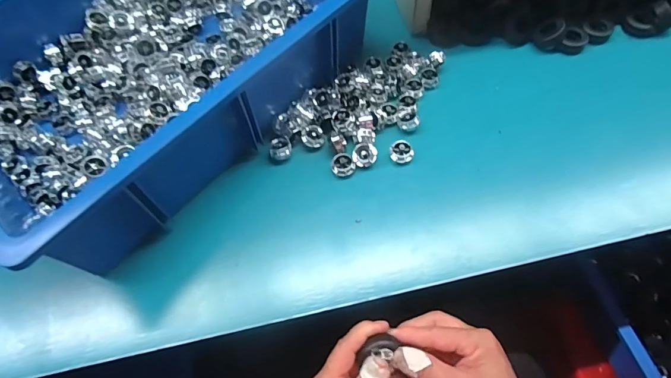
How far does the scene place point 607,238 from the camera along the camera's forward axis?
384 millimetres

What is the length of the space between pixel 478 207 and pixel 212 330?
0.279 metres

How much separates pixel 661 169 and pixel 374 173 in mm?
311

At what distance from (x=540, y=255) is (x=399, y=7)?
1.245 ft

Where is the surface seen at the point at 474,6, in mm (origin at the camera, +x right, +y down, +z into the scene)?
(175, -231, 511)

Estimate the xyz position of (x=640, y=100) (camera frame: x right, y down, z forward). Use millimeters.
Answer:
(365, -106, 484)

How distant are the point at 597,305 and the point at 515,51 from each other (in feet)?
1.181

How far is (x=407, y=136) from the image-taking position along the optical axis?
1.485 ft

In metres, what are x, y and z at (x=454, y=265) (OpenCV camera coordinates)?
(0.112, 0.072, 0.380)

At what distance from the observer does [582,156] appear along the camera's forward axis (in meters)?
0.445

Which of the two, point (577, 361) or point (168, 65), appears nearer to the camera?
point (168, 65)

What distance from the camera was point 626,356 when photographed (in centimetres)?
52.1

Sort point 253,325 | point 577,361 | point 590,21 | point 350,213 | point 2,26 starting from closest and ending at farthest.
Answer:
1. point 253,325
2. point 350,213
3. point 2,26
4. point 590,21
5. point 577,361

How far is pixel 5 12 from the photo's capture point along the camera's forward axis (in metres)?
0.468

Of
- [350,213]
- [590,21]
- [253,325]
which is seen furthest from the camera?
[590,21]

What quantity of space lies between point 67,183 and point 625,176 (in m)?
0.586

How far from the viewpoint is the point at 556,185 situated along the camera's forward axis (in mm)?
424

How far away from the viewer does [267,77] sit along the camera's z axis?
397 millimetres

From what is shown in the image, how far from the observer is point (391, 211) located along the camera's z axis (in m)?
0.410

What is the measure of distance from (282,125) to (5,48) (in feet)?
1.151

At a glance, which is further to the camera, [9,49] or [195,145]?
[9,49]

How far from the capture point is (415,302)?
27.72 inches
